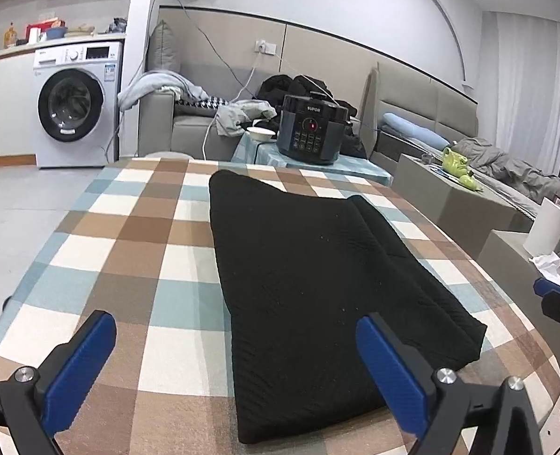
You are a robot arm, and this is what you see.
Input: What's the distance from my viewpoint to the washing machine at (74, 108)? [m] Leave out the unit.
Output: 1.49
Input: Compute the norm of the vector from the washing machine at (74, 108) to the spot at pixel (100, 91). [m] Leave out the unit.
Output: 0.30
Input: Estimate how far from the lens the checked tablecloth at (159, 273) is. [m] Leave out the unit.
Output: 0.29
